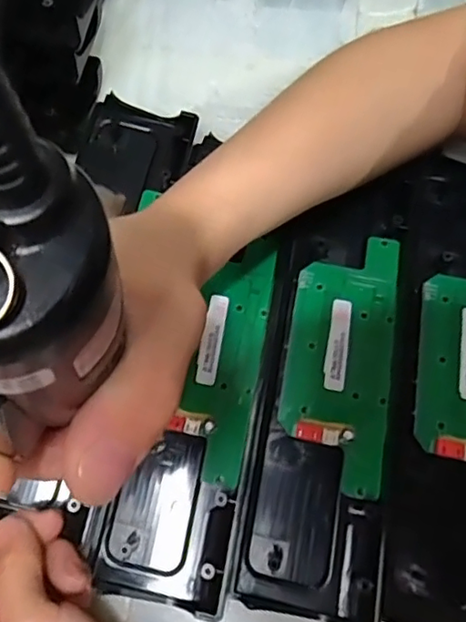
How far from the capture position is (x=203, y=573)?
0.279 meters

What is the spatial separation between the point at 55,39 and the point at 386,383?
283 millimetres

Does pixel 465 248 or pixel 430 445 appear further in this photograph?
pixel 465 248

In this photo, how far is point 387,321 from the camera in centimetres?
32.4

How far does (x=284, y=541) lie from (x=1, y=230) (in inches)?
10.24

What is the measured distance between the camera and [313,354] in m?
0.322

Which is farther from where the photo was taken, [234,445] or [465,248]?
[465,248]

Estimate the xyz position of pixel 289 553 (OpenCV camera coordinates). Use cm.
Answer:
(2.7, 11.4, 30.4)

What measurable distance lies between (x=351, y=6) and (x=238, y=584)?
1.209 feet

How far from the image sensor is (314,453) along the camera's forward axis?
31.3 cm

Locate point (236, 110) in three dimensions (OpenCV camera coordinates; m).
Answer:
(0.002, -0.137, 0.375)

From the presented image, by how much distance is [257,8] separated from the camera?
392mm

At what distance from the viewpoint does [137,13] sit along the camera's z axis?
1.285ft

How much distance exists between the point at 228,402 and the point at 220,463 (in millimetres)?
30

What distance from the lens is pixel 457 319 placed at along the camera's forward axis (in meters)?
0.323

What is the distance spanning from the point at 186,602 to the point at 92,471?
0.192m

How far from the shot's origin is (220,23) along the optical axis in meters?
0.387

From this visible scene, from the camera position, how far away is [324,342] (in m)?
0.323

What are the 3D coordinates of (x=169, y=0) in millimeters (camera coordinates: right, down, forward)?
(-46, -227, 391)
